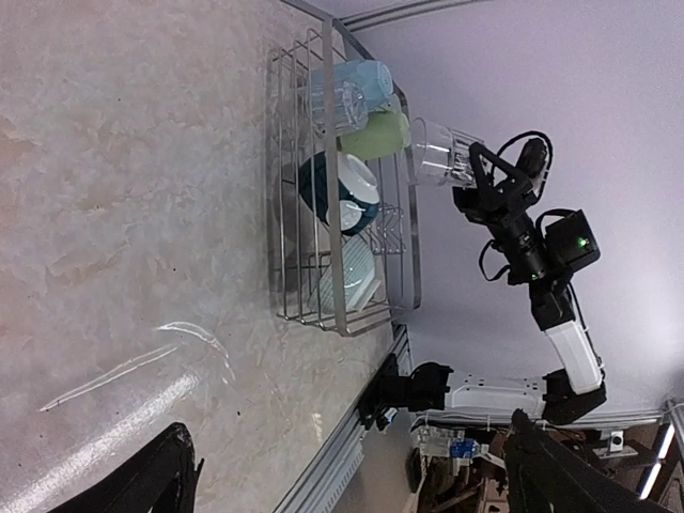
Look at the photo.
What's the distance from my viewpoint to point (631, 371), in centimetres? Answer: Roughly 69.5 centimetres
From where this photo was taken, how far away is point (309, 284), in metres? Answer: Roughly 0.540 metres
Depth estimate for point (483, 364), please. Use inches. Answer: Roughly 33.7 inches
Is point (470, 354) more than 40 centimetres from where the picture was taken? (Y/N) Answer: Y
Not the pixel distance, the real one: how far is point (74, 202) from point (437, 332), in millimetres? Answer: Roughly 812 millimetres
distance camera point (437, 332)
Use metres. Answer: Roughly 0.886 metres
